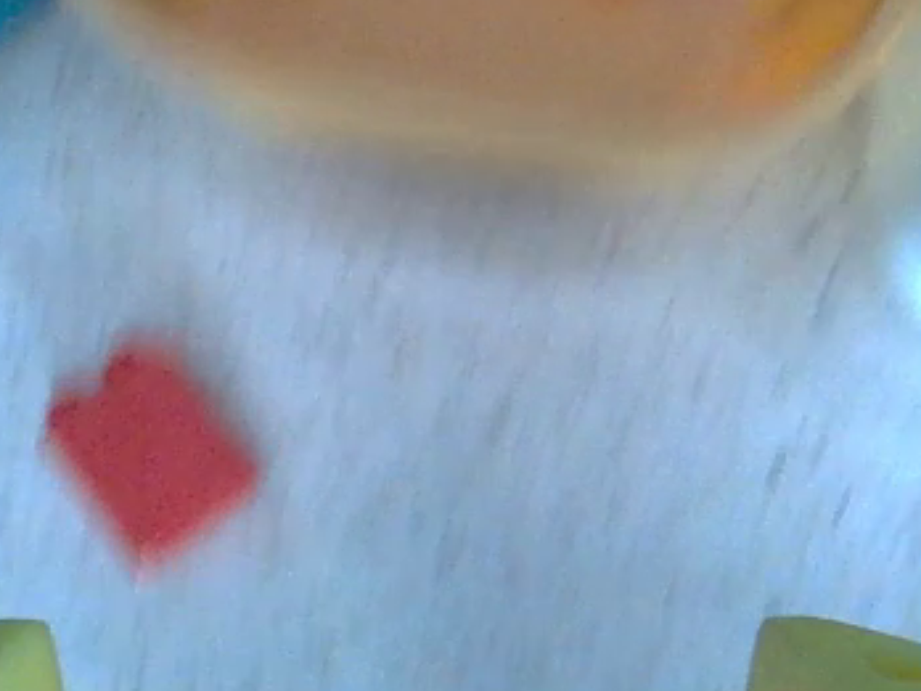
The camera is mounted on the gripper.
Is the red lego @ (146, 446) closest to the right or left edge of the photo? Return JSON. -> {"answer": "left"}
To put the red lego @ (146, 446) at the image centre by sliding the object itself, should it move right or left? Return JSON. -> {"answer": "right"}
